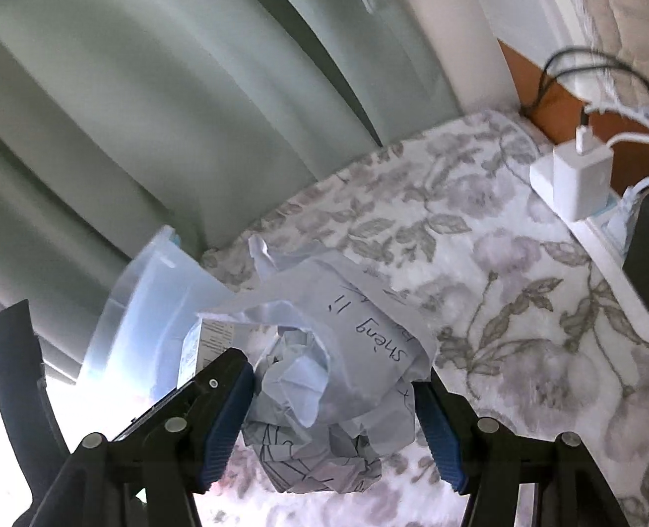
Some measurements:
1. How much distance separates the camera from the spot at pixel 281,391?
96mm
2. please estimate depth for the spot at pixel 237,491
242mm
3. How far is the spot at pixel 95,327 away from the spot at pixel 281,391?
466mm
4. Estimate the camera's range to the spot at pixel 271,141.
410mm
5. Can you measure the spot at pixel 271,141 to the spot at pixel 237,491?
442mm
